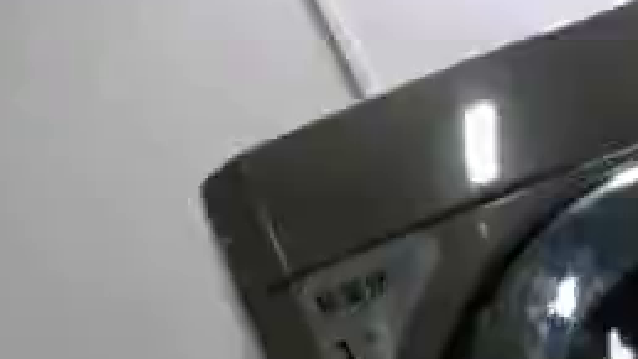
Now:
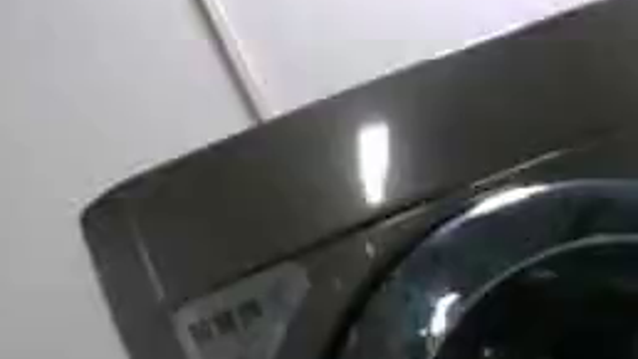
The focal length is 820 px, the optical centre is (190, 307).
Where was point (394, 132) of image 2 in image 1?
[518, 102]
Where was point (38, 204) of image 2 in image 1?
[139, 186]
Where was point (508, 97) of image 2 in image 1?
out of view
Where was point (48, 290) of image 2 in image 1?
[149, 271]
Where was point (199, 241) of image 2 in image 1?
[323, 211]
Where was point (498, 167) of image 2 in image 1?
out of view
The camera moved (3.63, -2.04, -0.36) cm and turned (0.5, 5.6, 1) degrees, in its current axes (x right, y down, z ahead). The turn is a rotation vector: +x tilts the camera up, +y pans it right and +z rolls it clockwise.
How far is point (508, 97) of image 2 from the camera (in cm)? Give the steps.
Match in image 1: out of view, so can't triangulate
Depth ≈ 74.4 cm
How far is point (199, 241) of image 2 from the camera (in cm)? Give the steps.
Match in image 1: (323, 211)
Lens distortion: small
Corrected for the turn = (323, 211) rotated by (-0.5, -5.6, -1) degrees = (240, 218)
Parallax in x = 240 - 199 = 41 px
Pixels from centre = 240 - 190 = 50 px
Depth = (focal length × move right - pixels from centre × move ahead) / parallax = (820 × 3.63 - 50 × (-0.36)) / 41 = (2976.6 - (-18)) / 41 = 2994.6 / 41 = 73.0 cm
